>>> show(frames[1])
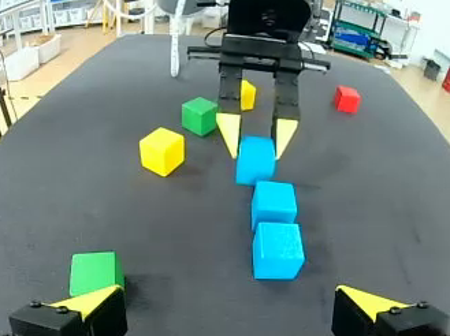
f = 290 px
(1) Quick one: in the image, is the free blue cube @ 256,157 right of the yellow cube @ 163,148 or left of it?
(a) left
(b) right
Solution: (b)
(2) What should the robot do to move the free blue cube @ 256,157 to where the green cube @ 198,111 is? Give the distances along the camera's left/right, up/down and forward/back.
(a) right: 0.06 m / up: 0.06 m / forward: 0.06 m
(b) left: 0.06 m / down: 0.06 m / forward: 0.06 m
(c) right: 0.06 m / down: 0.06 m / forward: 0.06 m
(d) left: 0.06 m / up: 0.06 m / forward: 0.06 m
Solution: (d)
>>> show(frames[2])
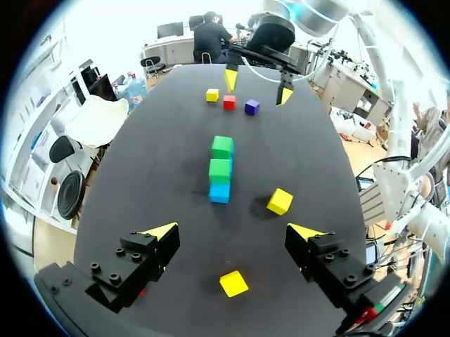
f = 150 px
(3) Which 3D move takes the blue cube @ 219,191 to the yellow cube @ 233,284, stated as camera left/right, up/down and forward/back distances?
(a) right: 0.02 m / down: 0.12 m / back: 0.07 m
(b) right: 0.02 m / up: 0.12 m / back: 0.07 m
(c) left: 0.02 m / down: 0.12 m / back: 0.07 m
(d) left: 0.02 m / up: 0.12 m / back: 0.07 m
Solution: (a)
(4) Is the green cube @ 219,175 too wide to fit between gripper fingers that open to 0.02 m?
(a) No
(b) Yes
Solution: (b)
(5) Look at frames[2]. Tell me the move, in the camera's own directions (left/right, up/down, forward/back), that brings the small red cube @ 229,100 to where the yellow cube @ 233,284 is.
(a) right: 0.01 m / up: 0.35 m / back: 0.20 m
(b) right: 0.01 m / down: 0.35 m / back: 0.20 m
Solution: (b)
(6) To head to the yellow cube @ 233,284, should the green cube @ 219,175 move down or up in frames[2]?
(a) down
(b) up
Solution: (a)
